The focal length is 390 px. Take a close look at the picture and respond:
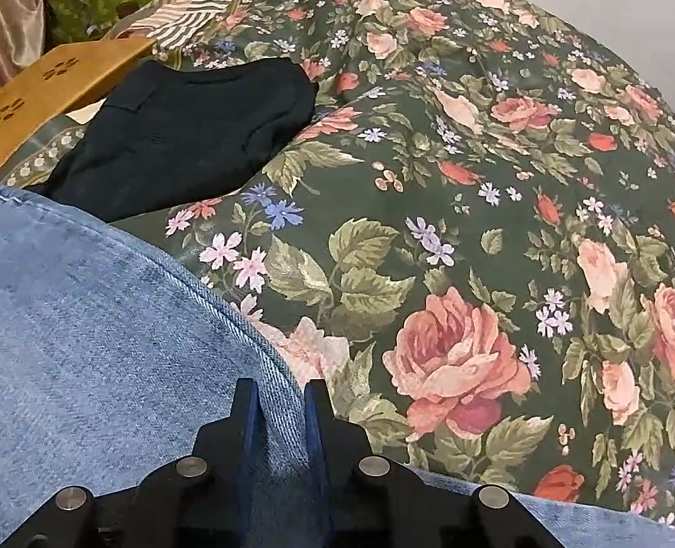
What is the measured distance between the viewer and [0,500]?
77 mm

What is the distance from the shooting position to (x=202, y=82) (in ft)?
1.186

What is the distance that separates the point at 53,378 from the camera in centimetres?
11.2

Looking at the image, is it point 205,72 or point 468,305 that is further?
point 205,72

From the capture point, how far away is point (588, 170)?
252mm

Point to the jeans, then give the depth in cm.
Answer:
(36,372), 11.2 cm

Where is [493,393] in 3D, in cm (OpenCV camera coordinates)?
(6.5, 4.7, 14.6)

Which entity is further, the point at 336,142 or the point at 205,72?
the point at 205,72

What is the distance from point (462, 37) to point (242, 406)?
422mm

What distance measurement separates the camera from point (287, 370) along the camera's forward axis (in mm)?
120

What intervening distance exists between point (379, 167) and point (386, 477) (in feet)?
0.478

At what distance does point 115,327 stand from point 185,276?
3.3cm

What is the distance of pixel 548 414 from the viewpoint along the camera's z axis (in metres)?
0.151

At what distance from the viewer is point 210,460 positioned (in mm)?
76

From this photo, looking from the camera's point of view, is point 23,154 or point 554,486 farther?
point 23,154

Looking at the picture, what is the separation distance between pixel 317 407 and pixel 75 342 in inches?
3.77

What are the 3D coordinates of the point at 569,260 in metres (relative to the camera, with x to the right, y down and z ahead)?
(0.136, -0.010, 0.198)

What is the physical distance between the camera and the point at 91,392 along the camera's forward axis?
0.368 ft
